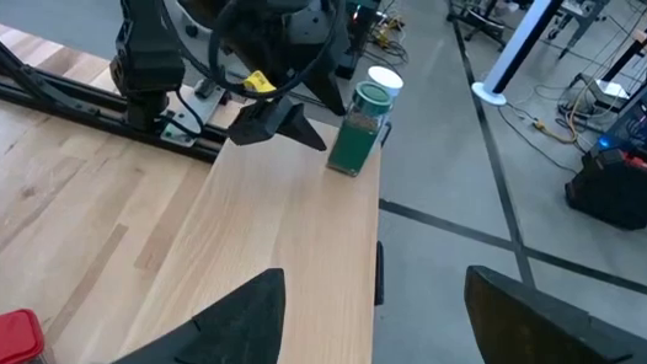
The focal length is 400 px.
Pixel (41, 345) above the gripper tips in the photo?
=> no
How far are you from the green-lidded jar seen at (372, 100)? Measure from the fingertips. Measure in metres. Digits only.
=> 0.368
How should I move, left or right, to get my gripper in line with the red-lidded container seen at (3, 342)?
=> left
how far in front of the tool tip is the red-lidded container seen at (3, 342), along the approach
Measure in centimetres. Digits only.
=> 17.5
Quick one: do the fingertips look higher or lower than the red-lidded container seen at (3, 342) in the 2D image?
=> higher
